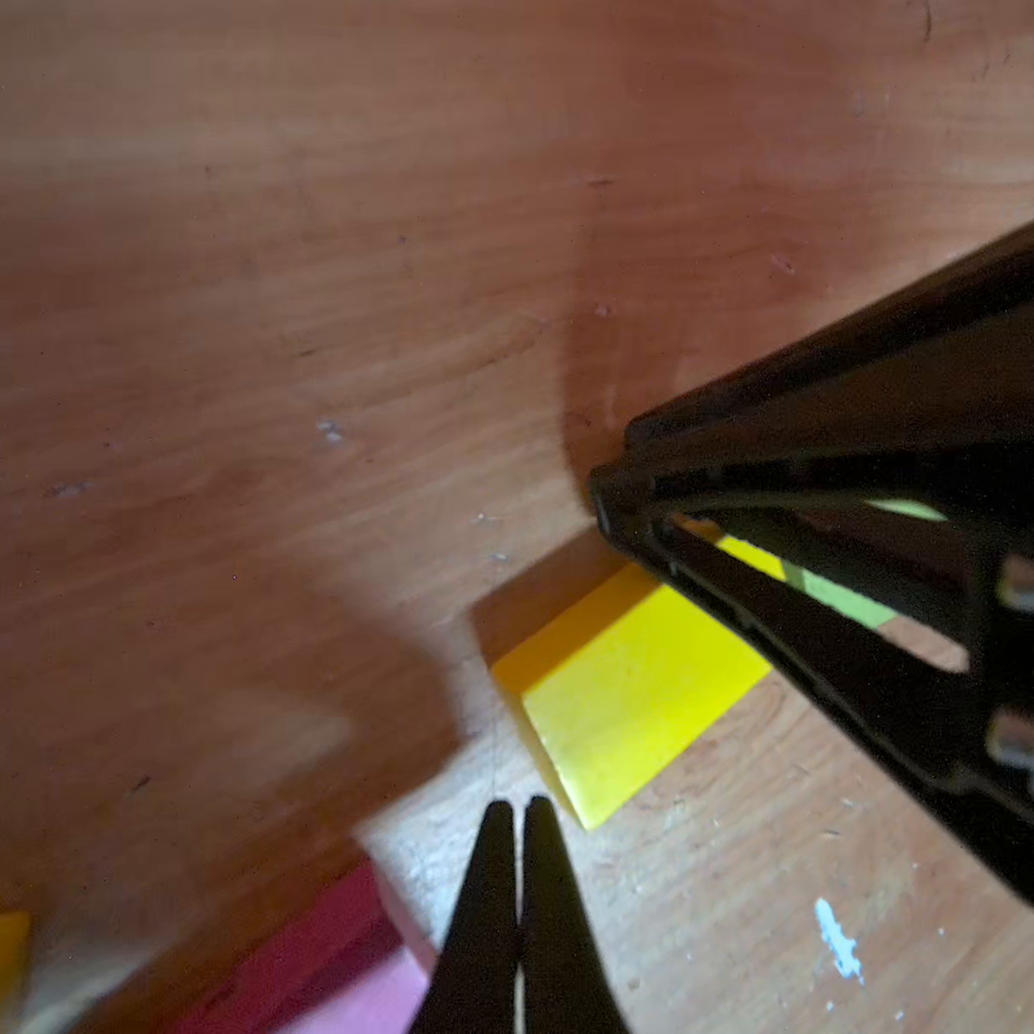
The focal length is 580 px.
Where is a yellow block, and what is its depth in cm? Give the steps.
Pixel: (626, 676)
Edge pixels: (560, 614), (682, 751)
Size in the image = √((682 − 560)² + (751 − 614)²) = 183 px
Real size ≈ 3.3 cm
Depth = focal length × real size ÷ size in the image = 580 × 3.3 ÷ 183 = 10.5 cm
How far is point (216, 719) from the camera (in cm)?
8.8
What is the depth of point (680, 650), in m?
0.107
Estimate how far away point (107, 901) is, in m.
0.083
